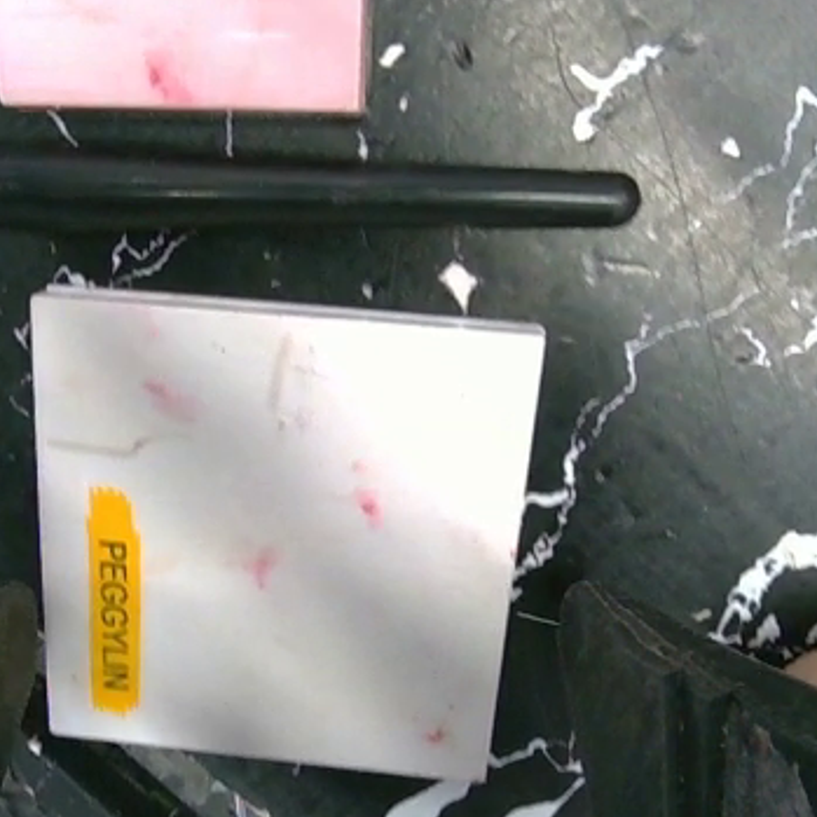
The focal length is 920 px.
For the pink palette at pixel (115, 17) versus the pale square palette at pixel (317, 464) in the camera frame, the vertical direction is up.
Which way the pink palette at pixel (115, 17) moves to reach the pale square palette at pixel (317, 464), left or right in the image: right.
